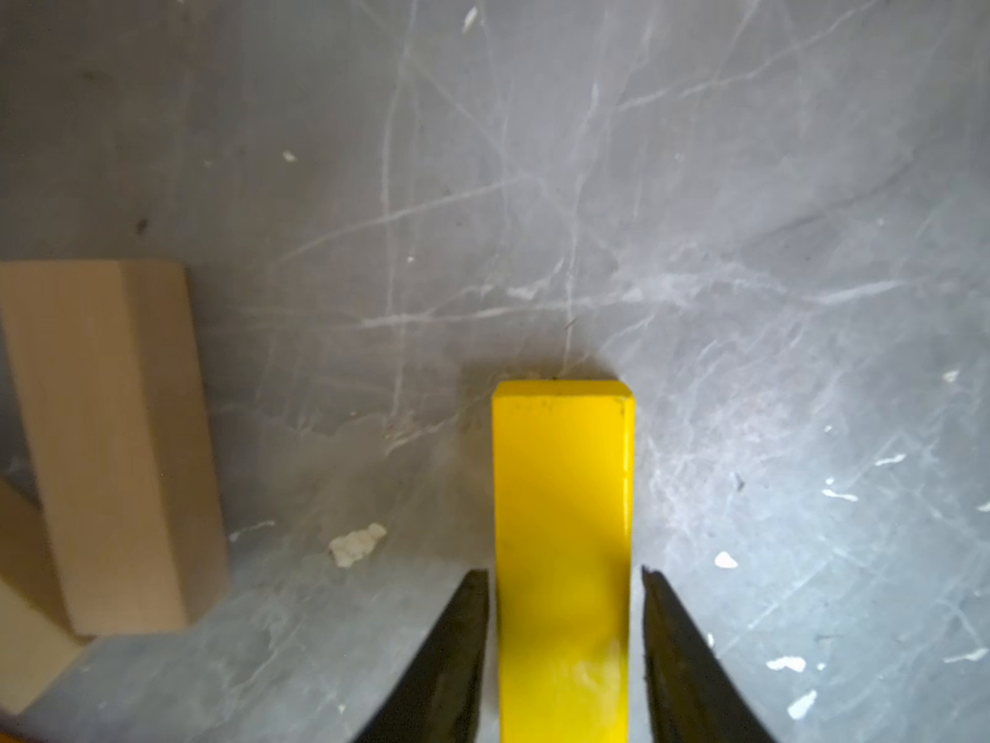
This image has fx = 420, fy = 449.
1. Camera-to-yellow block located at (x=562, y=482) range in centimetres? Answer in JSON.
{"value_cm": 8.7}
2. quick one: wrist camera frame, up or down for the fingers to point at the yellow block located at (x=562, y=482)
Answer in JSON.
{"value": "up"}
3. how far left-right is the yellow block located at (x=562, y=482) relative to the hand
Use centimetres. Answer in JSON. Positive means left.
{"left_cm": -0.1}
